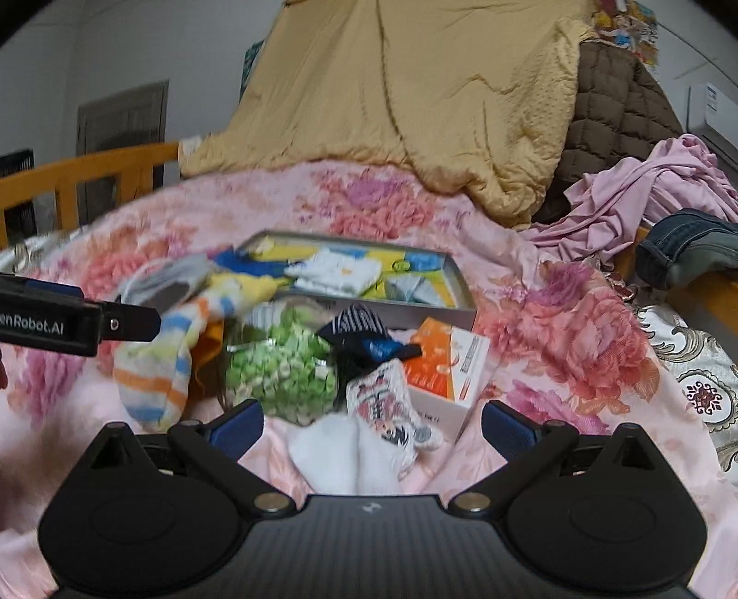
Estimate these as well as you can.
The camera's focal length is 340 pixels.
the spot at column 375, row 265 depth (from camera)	53.0 cm.
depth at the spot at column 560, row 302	42.4 cm.
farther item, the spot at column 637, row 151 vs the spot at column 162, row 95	The spot at column 162, row 95.
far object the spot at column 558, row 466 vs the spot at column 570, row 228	The spot at column 570, row 228.
